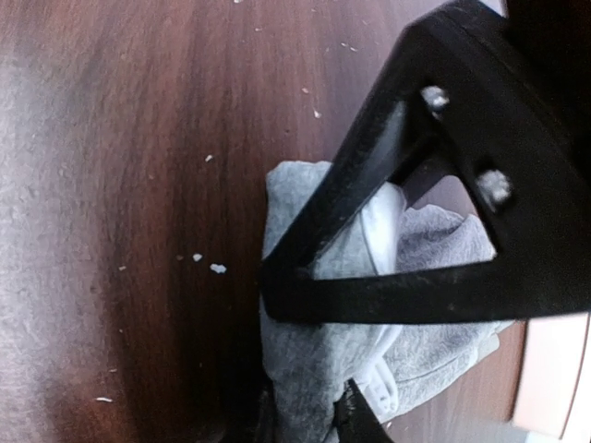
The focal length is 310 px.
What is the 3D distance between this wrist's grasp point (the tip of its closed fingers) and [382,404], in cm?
2.9

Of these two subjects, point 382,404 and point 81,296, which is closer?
point 81,296

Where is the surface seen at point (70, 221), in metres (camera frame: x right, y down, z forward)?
(-0.057, 0.001, 0.064)

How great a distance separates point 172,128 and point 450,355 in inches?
5.98

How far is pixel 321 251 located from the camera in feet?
0.249

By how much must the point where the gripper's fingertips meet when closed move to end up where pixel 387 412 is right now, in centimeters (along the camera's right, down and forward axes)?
(2.9, 1.4, 0.2)

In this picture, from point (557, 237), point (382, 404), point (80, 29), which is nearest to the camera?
point (557, 237)

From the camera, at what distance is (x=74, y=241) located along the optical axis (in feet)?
0.211

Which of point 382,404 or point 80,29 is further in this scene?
point 382,404

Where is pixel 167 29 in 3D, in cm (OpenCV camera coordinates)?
(-4.1, -5.9, 7.9)

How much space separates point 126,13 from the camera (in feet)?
0.232

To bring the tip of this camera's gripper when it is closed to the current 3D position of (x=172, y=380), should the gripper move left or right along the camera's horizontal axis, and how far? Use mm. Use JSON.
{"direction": "left", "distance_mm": 38}

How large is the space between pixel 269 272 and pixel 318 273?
0.014m

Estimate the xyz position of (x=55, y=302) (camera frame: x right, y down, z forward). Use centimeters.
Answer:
(-6.1, 2.1, 6.0)

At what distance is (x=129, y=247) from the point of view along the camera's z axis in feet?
0.240

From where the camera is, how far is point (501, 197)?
4.1 centimetres

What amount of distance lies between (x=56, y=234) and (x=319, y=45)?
4.51 inches

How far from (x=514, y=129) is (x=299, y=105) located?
81 millimetres

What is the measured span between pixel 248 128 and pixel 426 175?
56 mm

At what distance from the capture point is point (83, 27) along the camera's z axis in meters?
0.063

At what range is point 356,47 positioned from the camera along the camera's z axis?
0.129m

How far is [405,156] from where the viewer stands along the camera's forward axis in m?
0.071

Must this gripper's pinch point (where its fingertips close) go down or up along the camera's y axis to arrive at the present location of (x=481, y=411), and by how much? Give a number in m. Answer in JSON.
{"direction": "down", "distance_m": 0.122}

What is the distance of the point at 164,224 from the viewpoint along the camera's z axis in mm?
79

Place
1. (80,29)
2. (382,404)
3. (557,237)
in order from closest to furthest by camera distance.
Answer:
(557,237)
(80,29)
(382,404)

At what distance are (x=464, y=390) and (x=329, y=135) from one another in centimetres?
20.8

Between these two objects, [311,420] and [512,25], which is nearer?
[512,25]
